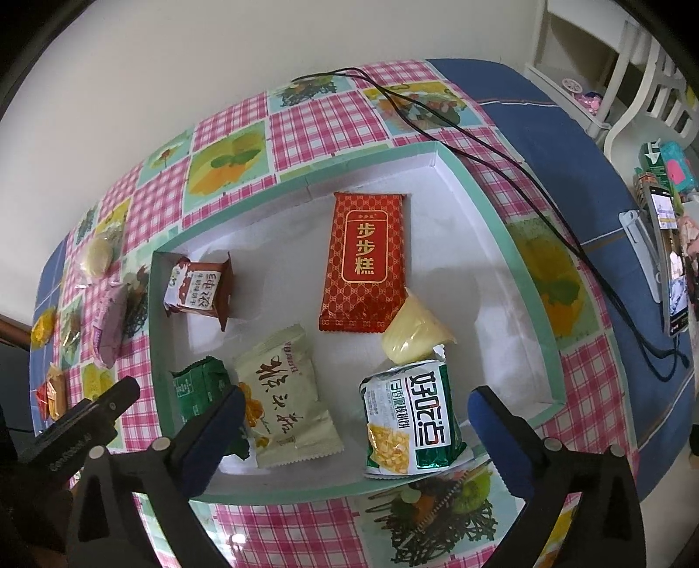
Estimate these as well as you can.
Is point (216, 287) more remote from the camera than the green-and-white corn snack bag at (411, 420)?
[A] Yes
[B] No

[A]

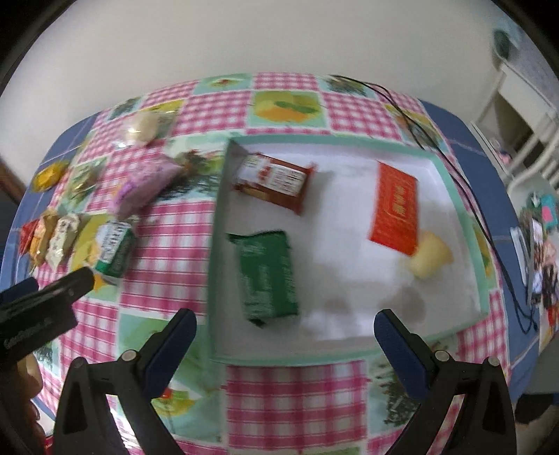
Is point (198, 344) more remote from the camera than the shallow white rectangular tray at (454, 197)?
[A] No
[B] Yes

[A]

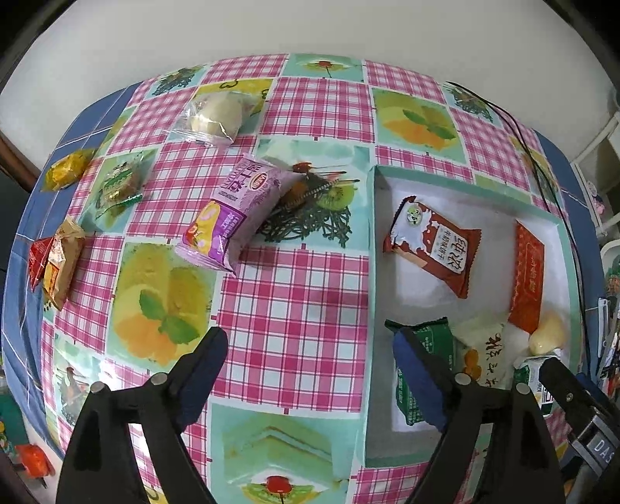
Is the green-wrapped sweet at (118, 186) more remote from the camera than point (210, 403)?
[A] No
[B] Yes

[B]

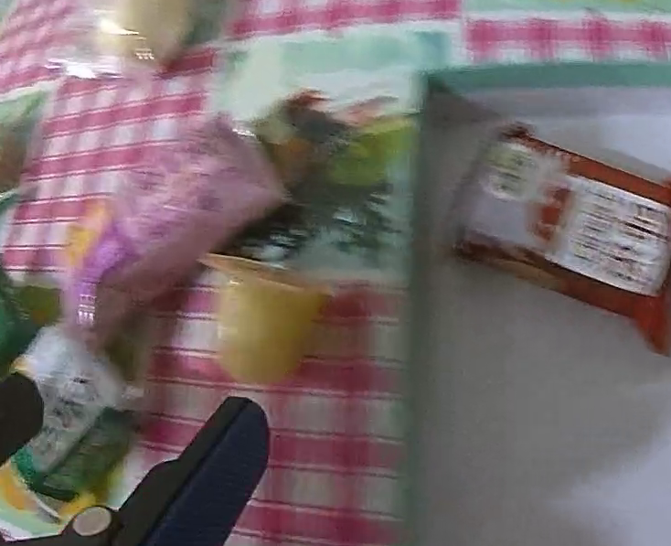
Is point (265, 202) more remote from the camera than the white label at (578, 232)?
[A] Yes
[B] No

[A]

